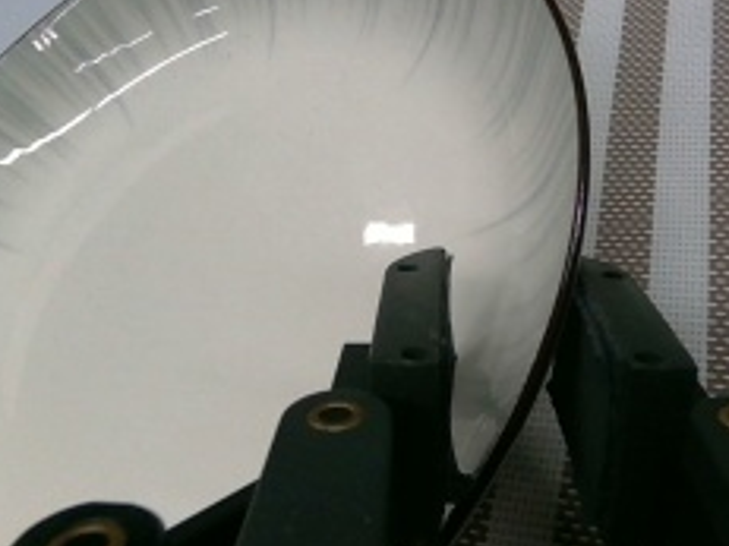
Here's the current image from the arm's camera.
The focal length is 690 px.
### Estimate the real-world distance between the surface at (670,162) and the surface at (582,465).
Around 9.1 cm, point to point.

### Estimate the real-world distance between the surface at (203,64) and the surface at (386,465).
Around 14.6 cm, point to point.

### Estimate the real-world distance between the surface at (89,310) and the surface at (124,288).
Around 1.0 cm, point to point.

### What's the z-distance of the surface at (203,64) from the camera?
The depth is 18.2 cm.

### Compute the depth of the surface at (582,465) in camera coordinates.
Somewhere near 7.6 cm.

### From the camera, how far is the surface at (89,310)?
Estimated at 17.4 cm.

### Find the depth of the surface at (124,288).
17.2 cm, roughly.

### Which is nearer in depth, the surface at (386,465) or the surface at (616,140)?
The surface at (386,465), I think.

